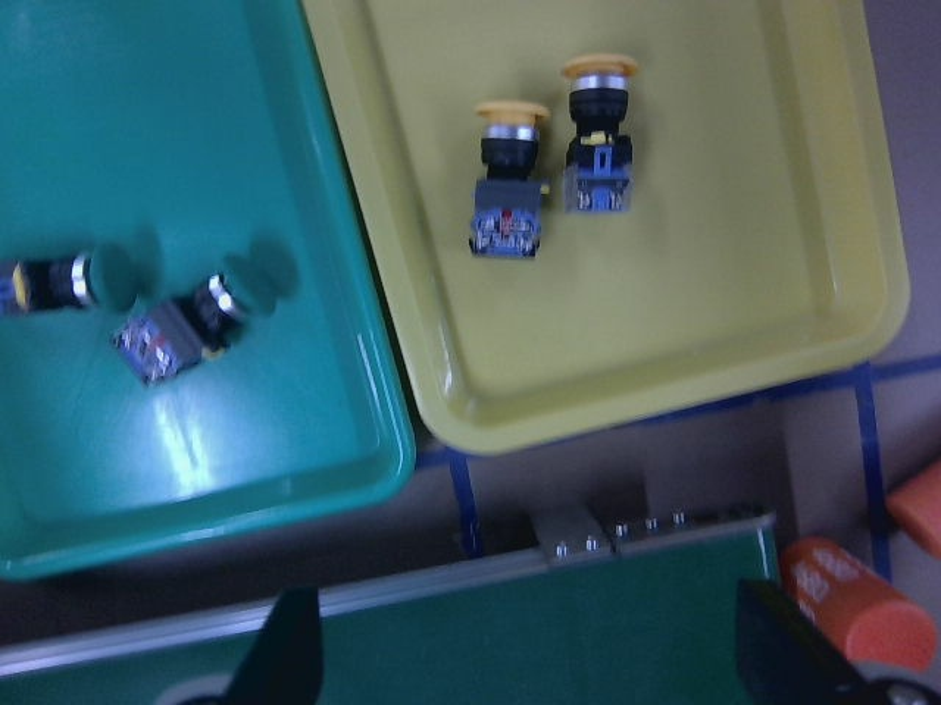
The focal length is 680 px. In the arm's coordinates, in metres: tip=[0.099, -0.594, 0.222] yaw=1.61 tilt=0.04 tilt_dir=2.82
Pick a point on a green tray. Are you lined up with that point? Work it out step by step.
Green tray: at (168, 132)
Where the gripper would land: (491, 435)
Error right in the picture ≈ -0.167 m
Error up in the picture ≈ 0.163 m
Picture right, in the arm's axes = (cos(yaw), sin(yaw)) = (cos(1.61), sin(1.61)) = (-0.039, 0.999)
Picture up, in the arm's axes = (-sin(yaw), cos(yaw)) = (-0.999, -0.039)
Move = error right * picture right + error up * picture up = -0.167 * (-0.039, 0.999) + 0.163 * (-0.999, -0.039) = (-0.156, -0.173) m
New position = tip + move = (0.099, -0.594) + (-0.156, -0.173) = (-0.057, -0.767) m
Distance to move = sqrt((-0.156)^2 + (-0.173)^2) = 0.233 m
Lined up (within 0.02 m)? 0.233 >= 0.02, so no
